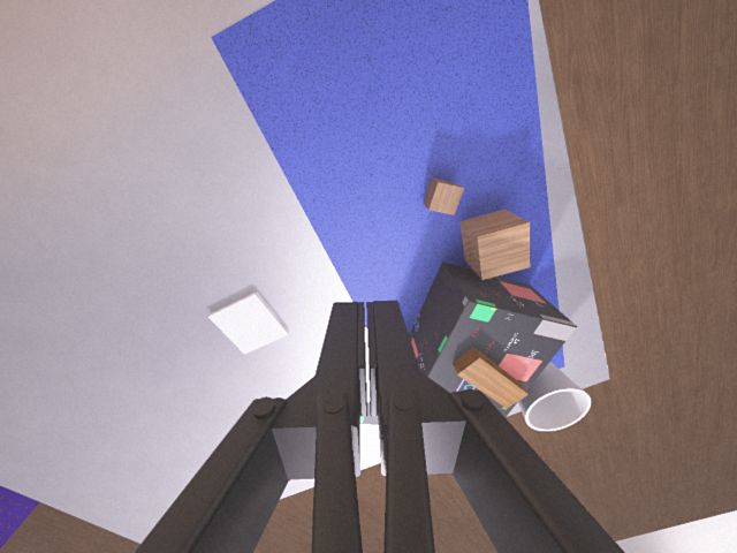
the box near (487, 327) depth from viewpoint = 10.1 inches.
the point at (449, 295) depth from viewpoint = 10.9 inches.
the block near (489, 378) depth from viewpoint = 10.5 inches.
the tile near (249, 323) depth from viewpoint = 13.2 inches.
